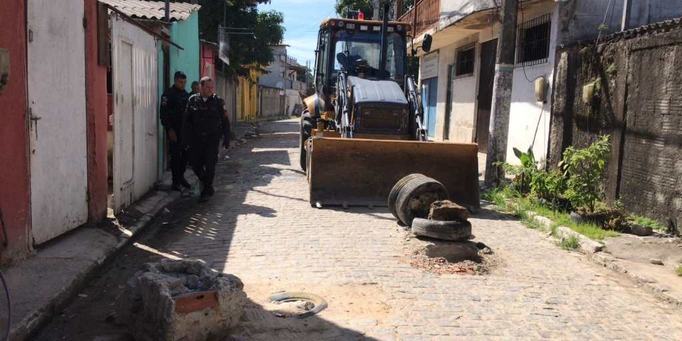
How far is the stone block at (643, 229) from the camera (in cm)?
644.5
